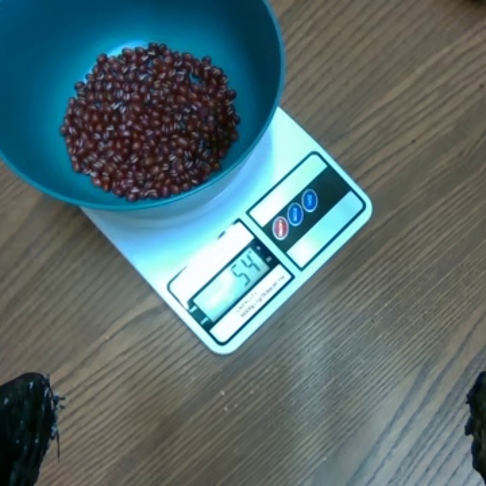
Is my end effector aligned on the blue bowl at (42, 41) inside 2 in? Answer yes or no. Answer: no
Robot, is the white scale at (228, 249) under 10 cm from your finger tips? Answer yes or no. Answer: no
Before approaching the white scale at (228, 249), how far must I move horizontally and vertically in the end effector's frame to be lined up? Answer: 3 cm left, 6 cm down
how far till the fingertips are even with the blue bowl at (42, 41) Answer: 22 cm
